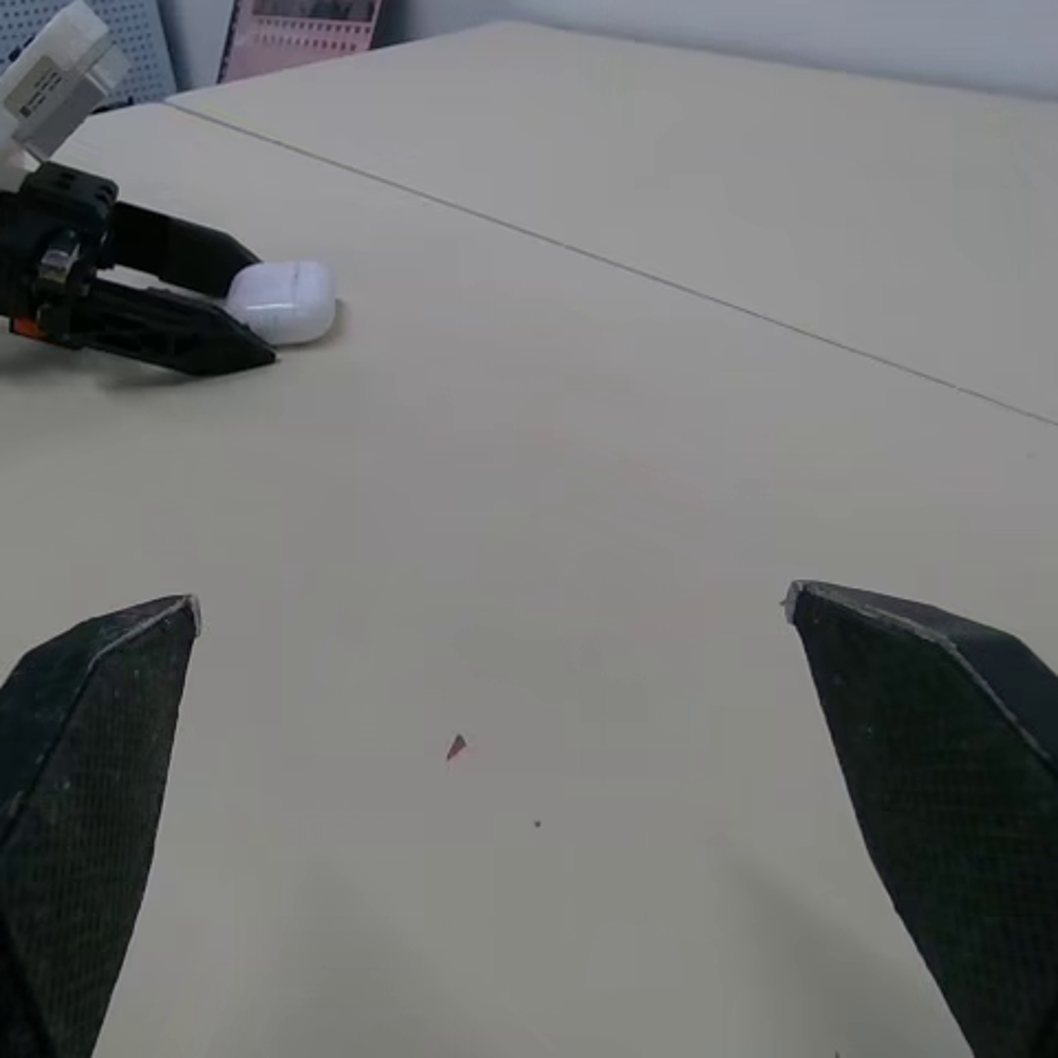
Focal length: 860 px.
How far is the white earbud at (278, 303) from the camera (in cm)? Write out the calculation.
True span ~ 4.4 cm
Opposite edges: (225, 303), (333, 303)
Span in pixels = 333 - 225 = 108 px
Depth = focal length * true span / span in pixels = 860 * 4.4 / 108 = 35.0 cm
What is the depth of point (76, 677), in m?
0.07
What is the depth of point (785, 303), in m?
0.35
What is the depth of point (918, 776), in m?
0.08
